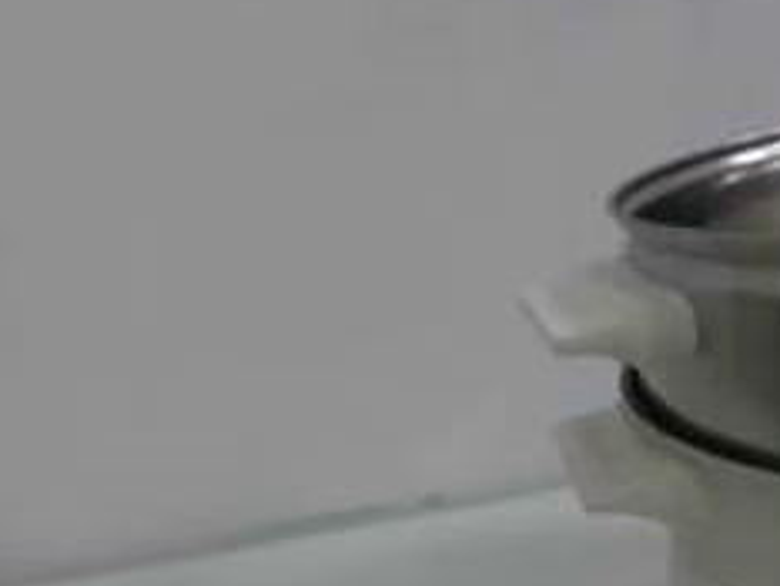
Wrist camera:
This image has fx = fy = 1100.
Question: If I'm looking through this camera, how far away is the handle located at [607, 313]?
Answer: 0.360 metres

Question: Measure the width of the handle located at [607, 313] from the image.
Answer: 0.057 metres

